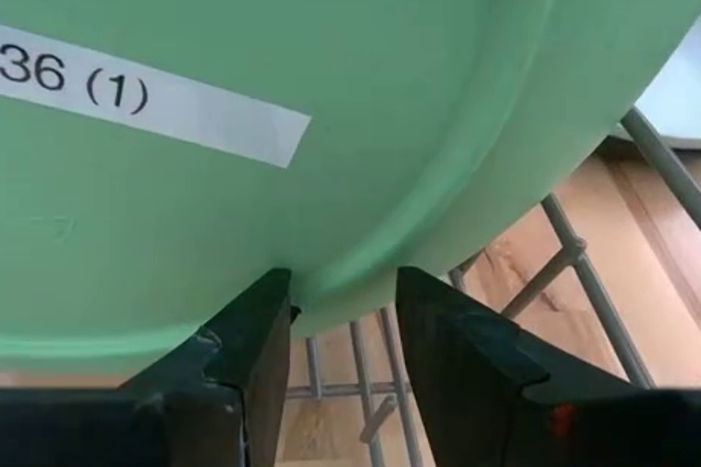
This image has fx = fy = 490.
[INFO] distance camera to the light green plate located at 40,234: 100mm
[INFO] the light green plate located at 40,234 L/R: Left
